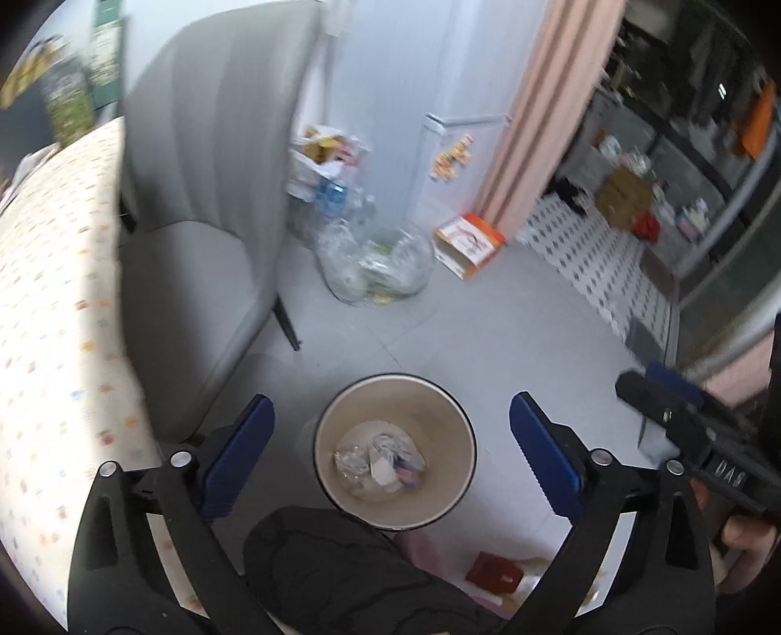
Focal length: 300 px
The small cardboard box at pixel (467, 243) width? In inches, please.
9.1 in

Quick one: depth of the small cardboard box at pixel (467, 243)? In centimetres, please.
113.7 cm

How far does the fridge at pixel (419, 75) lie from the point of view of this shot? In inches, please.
24.8 in

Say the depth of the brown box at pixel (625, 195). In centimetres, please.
167.5 cm

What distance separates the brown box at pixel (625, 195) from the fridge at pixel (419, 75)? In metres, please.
2.058 m

